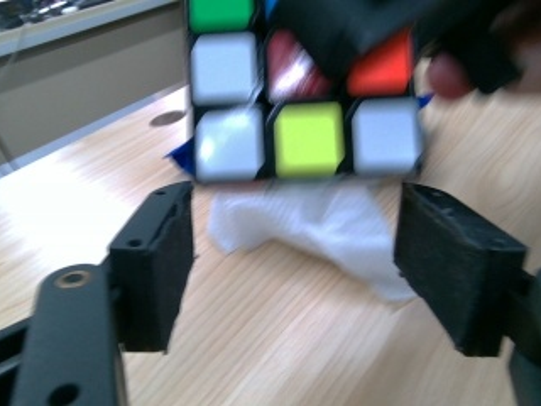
With a gradient filter shading the lower part of the frame, which of the cube @ (306, 134) or the tissue receives heavier shading?
A. the tissue B. the cube
A. the tissue

If someone denied that the cube @ (306, 134) is farther from the camera than the tissue, would they be wrong or right?
A. wrong B. right
B. right

Suppose the wrist-camera picture is spun 180 degrees. Of the tissue or the cube @ (306, 134), which ends up closer to the image's top?
A. the tissue B. the cube
A. the tissue

